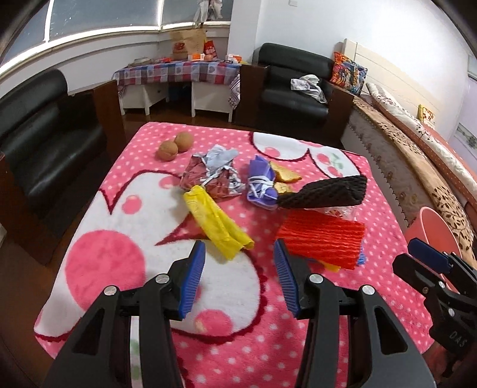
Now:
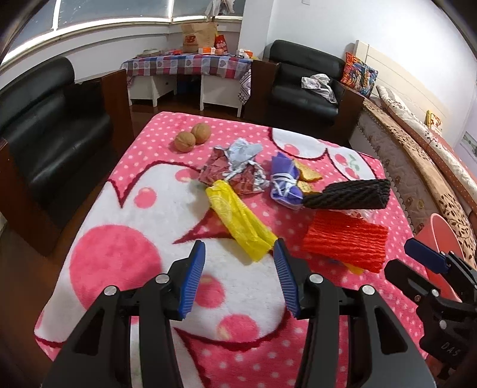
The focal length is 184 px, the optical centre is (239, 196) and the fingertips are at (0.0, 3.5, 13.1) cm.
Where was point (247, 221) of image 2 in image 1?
[220, 223]
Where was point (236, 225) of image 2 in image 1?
[210, 226]
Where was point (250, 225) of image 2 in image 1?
[223, 226]
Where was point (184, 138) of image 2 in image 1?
[166, 147]
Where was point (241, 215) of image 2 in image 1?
[215, 217]
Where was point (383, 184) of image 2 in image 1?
[358, 180]
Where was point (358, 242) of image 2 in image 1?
[330, 239]
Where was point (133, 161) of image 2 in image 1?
[121, 171]
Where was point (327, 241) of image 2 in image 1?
[297, 239]
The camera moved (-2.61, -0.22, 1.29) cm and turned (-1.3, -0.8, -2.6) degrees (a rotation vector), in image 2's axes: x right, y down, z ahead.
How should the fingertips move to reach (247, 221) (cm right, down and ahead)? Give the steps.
Same point in image 1: (220, 223)
Lens distortion: small
Without the rotation = (220, 223) rotated by (1.3, 0.8, 2.6) degrees = (222, 218)
Parallax in x = 222 − 247 = -25 px
Pixels from centre = 222 − 239 = -17 px
Depth = (focal length × move right − pixels from centre × move ahead) ÷ parallax = (184 × (-2.61) − (-17) × 1.29) ÷ (-25) = (-480.24 − (-21.93)) ÷ (-25) = -458.31 ÷ (-25) = 18.3 cm
Right of the camera = (x − centre x) × depth ÷ focal length = (247 − 239) × 18.3 ÷ 184 = 0.8 cm
Down from the camera = (y − centre y) × depth ÷ focal length = (221 − 196) × 18.3 ÷ 184 = 2.5 cm
From the fingertips = (right, down, depth) − fingertips = (0.8, 2.5, 18.3) − (0.0, 3.5, 13.1) = (0.8, -1.0, 5.2) cm
Would closing now pinch that exact spot? no
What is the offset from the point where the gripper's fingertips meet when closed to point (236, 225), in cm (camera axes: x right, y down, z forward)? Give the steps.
Same point in image 1: (210, 226)
Lens distortion: small
Without the rotation = (210, 226) rotated by (1.3, 0.8, 2.6) degrees = (211, 220)
Parallax in x = 211 − 236 = -25 px
Pixels from centre = 211 − 239 = -28 px
Depth = (focal length × move right − pixels from centre × move ahead) ÷ parallax = (184 × (-2.61) − (-28) × 1.29) ÷ (-25) = (-480.24 − (-36.12)) ÷ (-25) = -444.12 ÷ (-25) = 17.8 cm
Right of the camera = (x − centre x) × depth ÷ focal length = (236 − 239) × 17.8 ÷ 184 = -0.3 cm
Down from the camera = (y − centre y) × depth ÷ focal length = (225 − 196) × 17.8 ÷ 184 = 2.8 cm
From the fingertips = (right, down, depth) − fingertips = (-0.3, 2.8, 17.8) − (0.0, 3.5, 13.1) = (-0.3, -0.7, 4.7) cm
Would closing now pinch that exact spot? no
